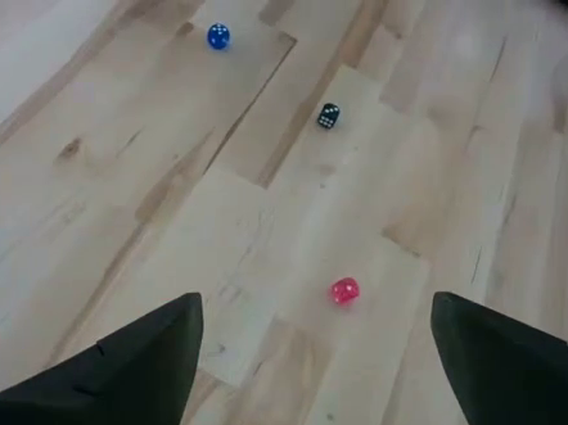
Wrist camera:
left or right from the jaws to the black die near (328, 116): right
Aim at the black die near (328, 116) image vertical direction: up
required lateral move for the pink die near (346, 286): right
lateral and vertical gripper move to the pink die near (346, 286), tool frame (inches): 1.2 to the right, then 2.7 down
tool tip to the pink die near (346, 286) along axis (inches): 5.7
